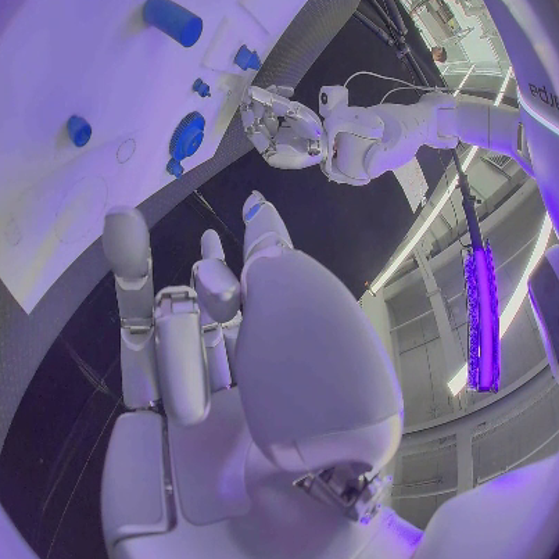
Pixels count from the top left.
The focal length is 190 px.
| the spot at (174, 236)-to-spot at (250, 183) depth gap | 0.227 metres |
| distant one of the spot at (380, 261), the spot at (178, 164) | The spot at (380, 261) |
| the spot at (354, 235) observed depth | 1.091 metres |
| far object the spot at (365, 261) vs the spot at (167, 92) | The spot at (365, 261) |
| estimated 3D distance, the spot at (365, 261) to the spot at (174, 236) | 1.104 metres |
